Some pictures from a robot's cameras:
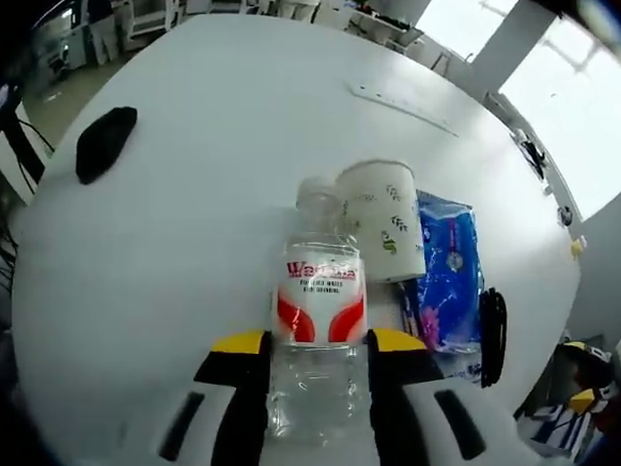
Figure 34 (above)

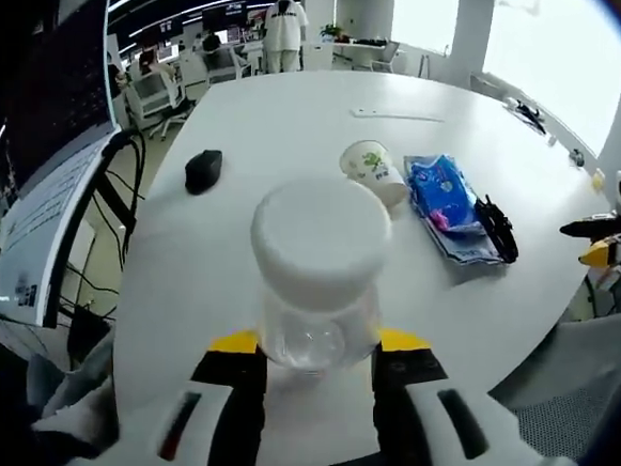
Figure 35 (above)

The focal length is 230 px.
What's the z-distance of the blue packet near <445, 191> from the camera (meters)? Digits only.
0.278

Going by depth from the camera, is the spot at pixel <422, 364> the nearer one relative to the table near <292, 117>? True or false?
True

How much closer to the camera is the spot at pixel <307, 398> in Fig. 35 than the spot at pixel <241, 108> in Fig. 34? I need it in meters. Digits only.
0.075

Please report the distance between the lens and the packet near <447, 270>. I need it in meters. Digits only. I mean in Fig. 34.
0.178

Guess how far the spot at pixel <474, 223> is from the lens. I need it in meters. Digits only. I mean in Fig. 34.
0.178

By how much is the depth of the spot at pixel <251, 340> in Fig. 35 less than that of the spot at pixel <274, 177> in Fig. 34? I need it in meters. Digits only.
0.102

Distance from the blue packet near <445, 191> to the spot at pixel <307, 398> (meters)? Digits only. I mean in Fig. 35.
0.307

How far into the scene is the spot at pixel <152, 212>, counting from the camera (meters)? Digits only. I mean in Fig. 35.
0.300

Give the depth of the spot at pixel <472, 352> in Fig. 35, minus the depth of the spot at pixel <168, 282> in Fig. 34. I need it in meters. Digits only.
0.030

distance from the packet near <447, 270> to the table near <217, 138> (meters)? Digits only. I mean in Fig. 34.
0.259

